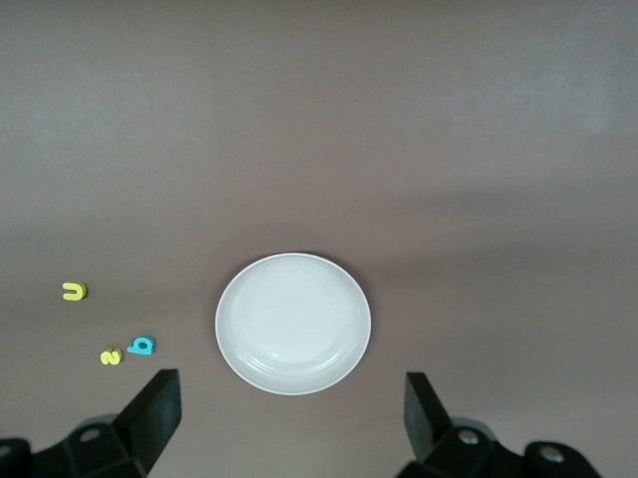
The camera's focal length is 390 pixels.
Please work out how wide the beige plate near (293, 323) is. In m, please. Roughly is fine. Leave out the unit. 0.20
